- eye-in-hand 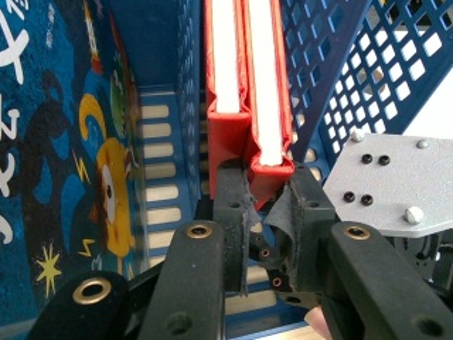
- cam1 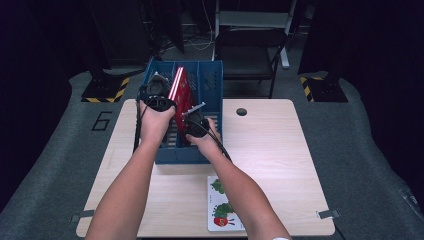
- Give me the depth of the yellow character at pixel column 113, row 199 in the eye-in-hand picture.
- around 19.6 cm
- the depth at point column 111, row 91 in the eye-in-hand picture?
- around 21.9 cm
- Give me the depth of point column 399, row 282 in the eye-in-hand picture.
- around 5.6 cm
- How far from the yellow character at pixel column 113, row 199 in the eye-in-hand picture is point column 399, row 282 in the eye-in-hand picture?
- around 17.4 cm
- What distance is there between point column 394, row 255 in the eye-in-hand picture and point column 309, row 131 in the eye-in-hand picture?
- around 16.6 cm
